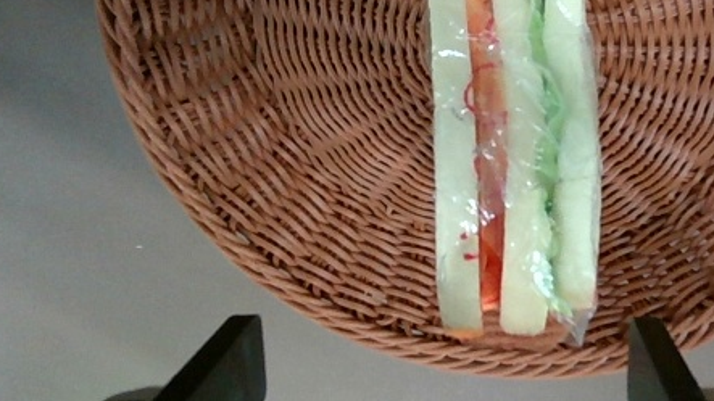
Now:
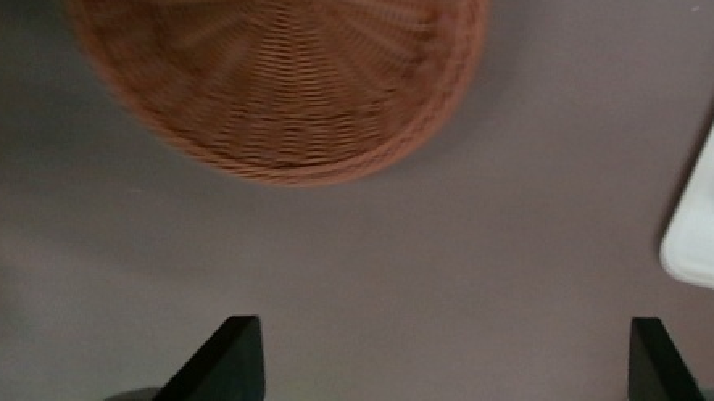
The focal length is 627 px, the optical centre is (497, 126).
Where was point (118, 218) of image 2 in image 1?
[104, 271]
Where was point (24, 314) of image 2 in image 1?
out of view
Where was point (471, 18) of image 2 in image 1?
out of view
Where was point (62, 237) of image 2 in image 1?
[12, 271]
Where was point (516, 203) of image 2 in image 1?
out of view
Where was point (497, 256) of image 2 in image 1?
out of view
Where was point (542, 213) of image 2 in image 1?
out of view
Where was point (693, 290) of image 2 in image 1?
out of view
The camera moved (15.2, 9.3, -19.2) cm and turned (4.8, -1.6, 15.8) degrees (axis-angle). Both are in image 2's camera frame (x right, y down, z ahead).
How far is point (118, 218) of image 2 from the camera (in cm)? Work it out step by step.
Match in image 1: (104, 271)
Lens distortion: small
Without the rotation = (104, 271) rotated by (-4.8, 1.6, -15.8) degrees = (178, 426)
Parallax in y = 426 - 218 = 208 px
Pixels from centre = 426 - 126 = 300 px
Depth = (focal length * move down - pixels from centre * move ahead) / parallax = (627 * 9.3 - 300 * (-19.2)) / 208 = (5831.1 - (-5760)) / 208 = 11591.1 / 208 = 55.7 cm
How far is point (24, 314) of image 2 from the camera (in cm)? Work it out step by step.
Match in image 1: out of view, so can't triangulate
Estimated depth ≈ 60.0 cm
